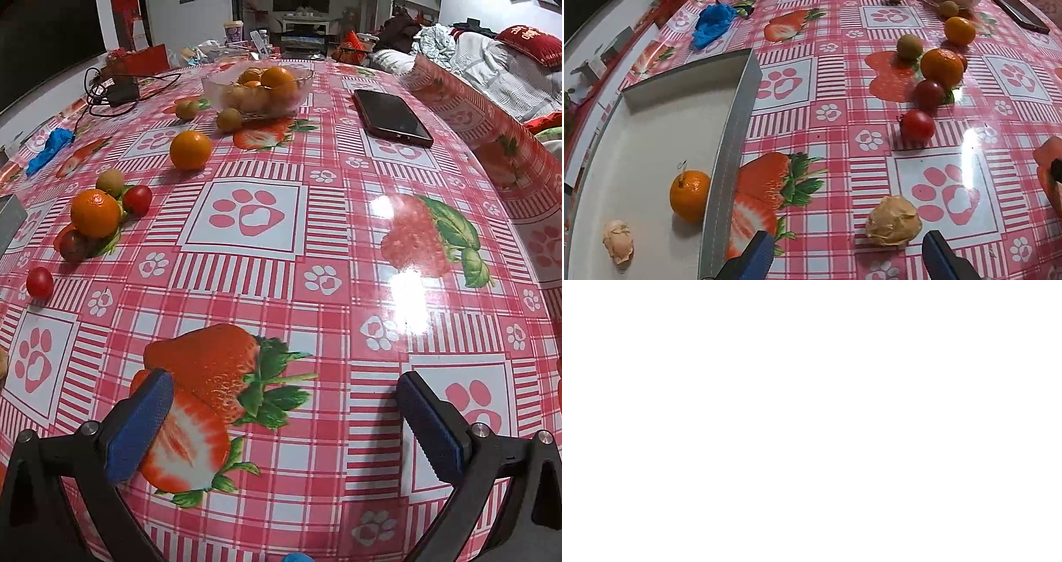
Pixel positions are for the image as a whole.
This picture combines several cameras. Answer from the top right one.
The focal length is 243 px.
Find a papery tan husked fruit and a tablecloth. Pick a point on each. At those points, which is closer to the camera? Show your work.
Papery tan husked fruit: pixel (894, 221), depth ≈ 12.3 cm
Tablecloth: pixel (972, 91), depth ≈ 19.3 cm
Compare the depths: 12.3 < 19.3
Answer: papery tan husked fruit
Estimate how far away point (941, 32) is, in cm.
24.2
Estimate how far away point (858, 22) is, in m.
0.259
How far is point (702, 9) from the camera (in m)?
0.358
